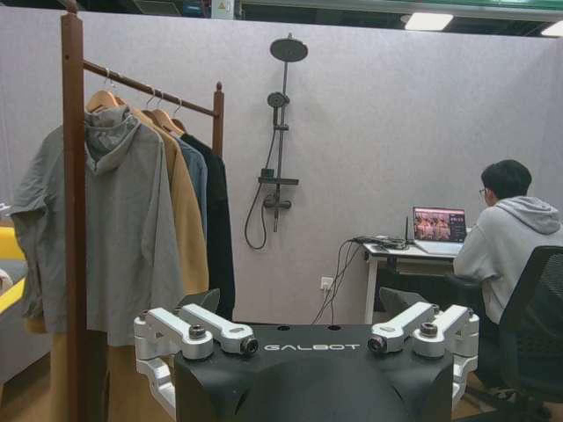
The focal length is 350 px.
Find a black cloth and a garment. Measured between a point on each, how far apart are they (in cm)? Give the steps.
Black cloth: at (220, 245), depth ≈ 127.0 cm
Garment: at (522, 223), depth ≈ 148.0 cm
Difference in the image plane ≈ 126.8 cm
Depth difference = 148.0 − 127.0 = 21.0 cm
Straight-line distance = √(difference in the image plane² + depth difference²) = √(126.8² + 21.0²) = 128.5 cm
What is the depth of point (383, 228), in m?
2.507
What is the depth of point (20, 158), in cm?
249.1
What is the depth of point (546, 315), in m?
1.292
